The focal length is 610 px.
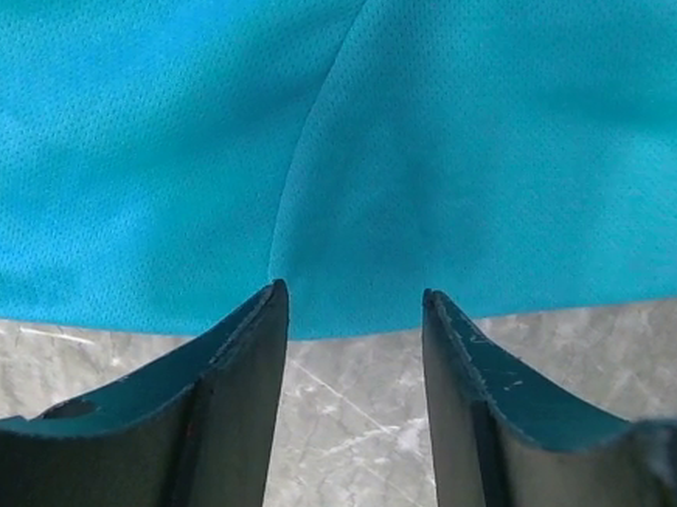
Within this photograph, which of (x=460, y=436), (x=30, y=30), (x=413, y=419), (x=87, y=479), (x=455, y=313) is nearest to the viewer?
(x=87, y=479)

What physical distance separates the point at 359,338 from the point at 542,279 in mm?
56

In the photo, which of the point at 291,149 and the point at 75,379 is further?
the point at 75,379

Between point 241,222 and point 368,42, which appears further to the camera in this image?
point 241,222

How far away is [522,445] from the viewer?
2.07 inches

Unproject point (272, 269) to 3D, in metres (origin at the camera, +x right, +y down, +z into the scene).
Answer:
(-0.018, 0.004, 0.167)

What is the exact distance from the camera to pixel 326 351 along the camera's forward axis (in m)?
0.184

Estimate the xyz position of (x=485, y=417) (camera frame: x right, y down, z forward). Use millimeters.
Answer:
(18, 20, 74)

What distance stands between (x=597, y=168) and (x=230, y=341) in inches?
4.10

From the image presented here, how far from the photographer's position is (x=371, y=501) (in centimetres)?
21.0

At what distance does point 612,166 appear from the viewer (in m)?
0.153

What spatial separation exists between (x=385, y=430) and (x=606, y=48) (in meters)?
0.130

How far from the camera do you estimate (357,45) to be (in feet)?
0.457

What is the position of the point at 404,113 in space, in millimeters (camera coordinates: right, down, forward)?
(16, -34, 147)

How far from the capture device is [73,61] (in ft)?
0.478

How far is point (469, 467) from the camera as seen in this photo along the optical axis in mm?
75

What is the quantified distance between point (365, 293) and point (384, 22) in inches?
2.87

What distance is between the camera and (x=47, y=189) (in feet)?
0.521

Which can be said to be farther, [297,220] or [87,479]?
[297,220]

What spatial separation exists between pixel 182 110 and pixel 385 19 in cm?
5.3

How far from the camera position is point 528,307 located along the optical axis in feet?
0.566

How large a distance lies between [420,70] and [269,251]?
0.062 meters

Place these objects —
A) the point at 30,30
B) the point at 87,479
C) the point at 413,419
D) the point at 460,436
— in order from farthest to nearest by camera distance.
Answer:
1. the point at 413,419
2. the point at 30,30
3. the point at 460,436
4. the point at 87,479
